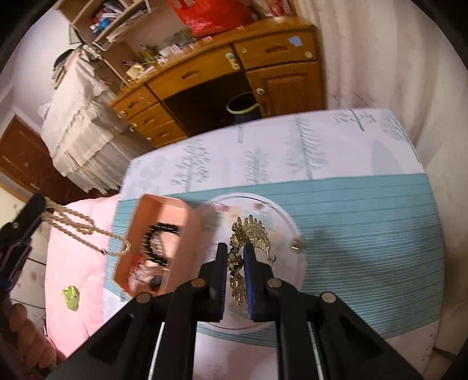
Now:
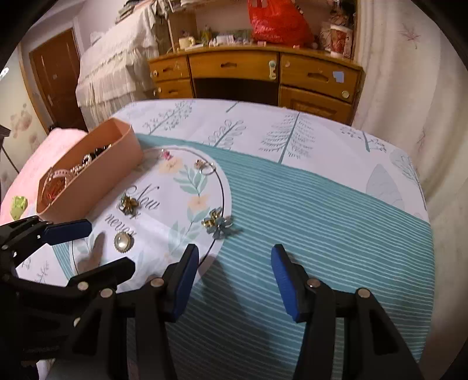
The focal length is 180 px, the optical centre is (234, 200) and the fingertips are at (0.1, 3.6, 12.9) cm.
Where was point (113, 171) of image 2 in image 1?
[190, 241]
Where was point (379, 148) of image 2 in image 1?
[369, 121]
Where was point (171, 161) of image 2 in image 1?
[231, 211]
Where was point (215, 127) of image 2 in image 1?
[242, 164]
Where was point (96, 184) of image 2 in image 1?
[184, 258]
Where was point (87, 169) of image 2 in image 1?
[177, 250]
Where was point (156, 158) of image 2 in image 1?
[216, 213]
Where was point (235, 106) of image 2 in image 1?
[242, 133]
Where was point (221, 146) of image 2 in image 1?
[262, 181]
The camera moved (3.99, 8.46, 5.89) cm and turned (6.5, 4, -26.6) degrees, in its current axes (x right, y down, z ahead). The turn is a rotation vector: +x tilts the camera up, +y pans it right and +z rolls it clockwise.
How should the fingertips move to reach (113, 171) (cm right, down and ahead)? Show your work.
In image 1: (190, 241)
Lens distortion: too large to triangulate
Depth by eye ≈ 18.0 cm
Right of the camera ≈ -14.8 cm
Down from the camera ≈ -3.6 cm
Offset = (right, down, depth) - fingertips = (-14.8, -3.6, 18.0) - (0.1, 3.6, 12.9) = (-14.9, -7.2, 5.1) cm
Would the fingertips close on that exact spot? no
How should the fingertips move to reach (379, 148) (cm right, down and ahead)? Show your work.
In image 1: (369, 121)
Lens distortion: too large to triangulate
Depth by eye ≈ 20.0 cm
Right of the camera ≈ 22.4 cm
Down from the camera ≈ -8.1 cm
Offset = (right, down, depth) - fingertips = (22.4, -8.1, 20.0) - (0.1, 3.6, 12.9) = (22.3, -11.7, 7.1) cm
Would the fingertips close on that exact spot? no
